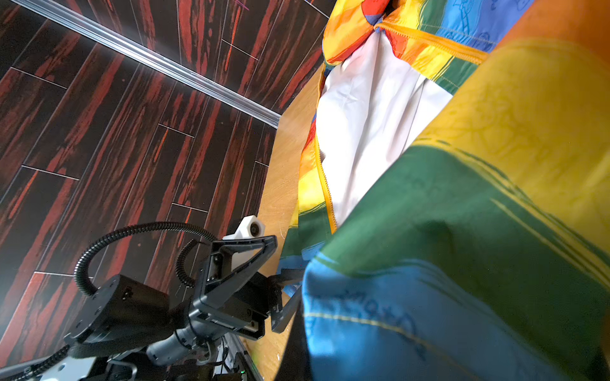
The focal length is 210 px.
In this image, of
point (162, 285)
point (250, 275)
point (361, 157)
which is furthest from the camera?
point (162, 285)

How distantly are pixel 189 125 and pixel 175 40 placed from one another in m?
0.241

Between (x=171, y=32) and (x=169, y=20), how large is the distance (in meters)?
0.040

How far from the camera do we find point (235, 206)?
78.9 cm

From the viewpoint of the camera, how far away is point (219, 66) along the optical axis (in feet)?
2.352

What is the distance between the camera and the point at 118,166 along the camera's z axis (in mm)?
639

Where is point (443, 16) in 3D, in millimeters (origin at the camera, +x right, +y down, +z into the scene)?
(138, -168, 222)

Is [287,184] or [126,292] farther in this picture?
[287,184]

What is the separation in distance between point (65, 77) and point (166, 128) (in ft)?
0.871

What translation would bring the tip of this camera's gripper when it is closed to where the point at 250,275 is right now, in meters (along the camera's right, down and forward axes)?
(-0.056, 0.027, 0.106)

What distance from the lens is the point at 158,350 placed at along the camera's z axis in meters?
0.241

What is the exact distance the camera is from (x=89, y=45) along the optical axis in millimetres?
657

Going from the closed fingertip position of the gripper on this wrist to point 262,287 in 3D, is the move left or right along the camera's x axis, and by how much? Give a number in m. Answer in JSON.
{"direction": "left", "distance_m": 0.055}

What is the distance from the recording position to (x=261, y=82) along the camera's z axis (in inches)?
29.33

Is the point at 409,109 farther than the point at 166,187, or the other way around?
the point at 166,187

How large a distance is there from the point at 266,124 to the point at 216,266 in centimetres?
77.9

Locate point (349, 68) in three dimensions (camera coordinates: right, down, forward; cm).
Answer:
(5.9, -17.0, 32.2)

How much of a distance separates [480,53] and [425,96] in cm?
5.4

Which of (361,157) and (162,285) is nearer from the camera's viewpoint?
(361,157)

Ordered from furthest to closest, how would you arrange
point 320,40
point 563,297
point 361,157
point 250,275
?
1. point 320,40
2. point 361,157
3. point 250,275
4. point 563,297

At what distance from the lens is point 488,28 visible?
17.3 cm

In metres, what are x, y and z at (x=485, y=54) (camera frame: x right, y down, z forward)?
(0.140, -0.101, 0.171)

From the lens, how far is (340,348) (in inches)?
2.37

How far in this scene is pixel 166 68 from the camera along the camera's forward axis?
739 millimetres

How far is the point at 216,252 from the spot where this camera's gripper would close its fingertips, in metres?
0.166

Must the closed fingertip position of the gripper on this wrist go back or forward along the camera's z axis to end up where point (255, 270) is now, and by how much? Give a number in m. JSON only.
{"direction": "forward", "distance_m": 0.107}

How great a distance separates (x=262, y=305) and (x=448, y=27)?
13.40 inches
